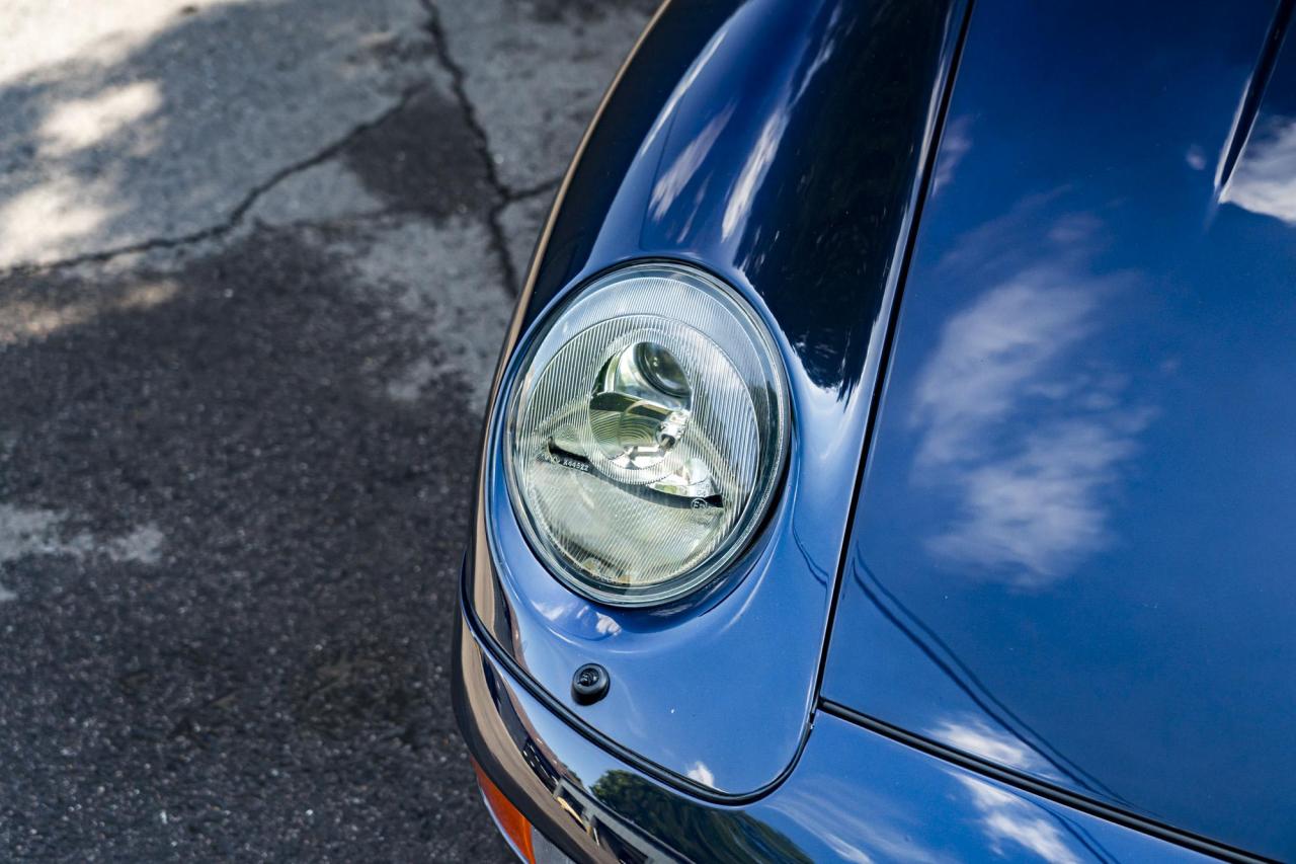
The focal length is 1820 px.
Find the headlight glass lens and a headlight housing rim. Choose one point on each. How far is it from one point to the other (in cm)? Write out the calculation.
Headlight glass lens: pixel (647, 435), depth ~ 106.5 cm
Headlight housing rim: pixel (532, 370), depth ~ 108.8 cm
Offset across the image ~ 7.9 cm
Depth offset = 108.8 - 106.5 = 2.3 cm
Total distance = sqrt(offset across the image**2 + depth offset**2) = sqrt(7.9**2 + 2.3**2) = 8.2 cm
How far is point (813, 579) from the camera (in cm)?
99.2
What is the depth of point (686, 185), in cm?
110.1
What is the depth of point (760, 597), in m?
0.999
